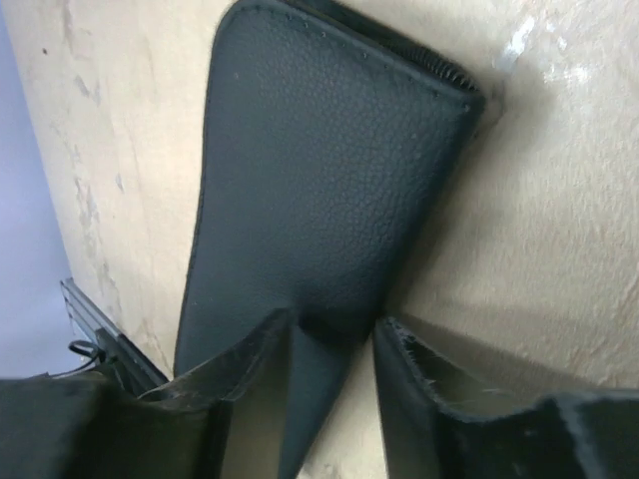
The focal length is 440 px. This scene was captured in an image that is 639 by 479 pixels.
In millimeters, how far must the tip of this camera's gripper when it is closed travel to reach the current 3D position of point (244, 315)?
53

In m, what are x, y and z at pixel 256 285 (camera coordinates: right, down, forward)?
(-0.025, 0.019, 0.175)

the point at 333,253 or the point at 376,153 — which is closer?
the point at 376,153

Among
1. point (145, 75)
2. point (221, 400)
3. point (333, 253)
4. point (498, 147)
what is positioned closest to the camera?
point (221, 400)

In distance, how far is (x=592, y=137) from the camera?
0.093 metres

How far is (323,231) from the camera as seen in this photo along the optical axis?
14.1 cm

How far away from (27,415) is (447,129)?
98 mm

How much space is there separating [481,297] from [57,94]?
482 millimetres

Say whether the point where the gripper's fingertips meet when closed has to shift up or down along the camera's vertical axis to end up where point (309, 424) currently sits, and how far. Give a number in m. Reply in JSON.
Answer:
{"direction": "down", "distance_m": 0.051}

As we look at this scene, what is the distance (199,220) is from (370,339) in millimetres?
89

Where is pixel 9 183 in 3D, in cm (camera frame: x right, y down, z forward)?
(-43.2, -7.9, 61.8)

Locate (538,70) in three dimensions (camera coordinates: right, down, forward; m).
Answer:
(0.051, -0.039, 0.098)

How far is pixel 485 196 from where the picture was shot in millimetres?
116

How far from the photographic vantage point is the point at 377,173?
12.0cm

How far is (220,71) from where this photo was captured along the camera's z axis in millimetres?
151

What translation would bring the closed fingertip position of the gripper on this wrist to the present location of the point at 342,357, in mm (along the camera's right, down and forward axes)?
(5, 15, 10)

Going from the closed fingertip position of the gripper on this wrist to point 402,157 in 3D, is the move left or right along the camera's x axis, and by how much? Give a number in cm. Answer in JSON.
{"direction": "right", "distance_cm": 1.8}

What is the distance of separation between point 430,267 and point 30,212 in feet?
2.232

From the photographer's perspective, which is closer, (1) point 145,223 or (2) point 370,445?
(2) point 370,445

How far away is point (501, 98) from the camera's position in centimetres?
10.6

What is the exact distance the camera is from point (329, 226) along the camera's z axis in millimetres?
138

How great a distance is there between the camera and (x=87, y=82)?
1.191 feet

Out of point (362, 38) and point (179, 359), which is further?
point (179, 359)

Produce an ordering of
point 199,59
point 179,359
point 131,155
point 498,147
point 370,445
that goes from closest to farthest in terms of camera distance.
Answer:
point 498,147 → point 370,445 → point 199,59 → point 179,359 → point 131,155

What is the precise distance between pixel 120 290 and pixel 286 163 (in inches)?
14.79

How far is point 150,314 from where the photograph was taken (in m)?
0.394

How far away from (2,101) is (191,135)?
0.518 metres
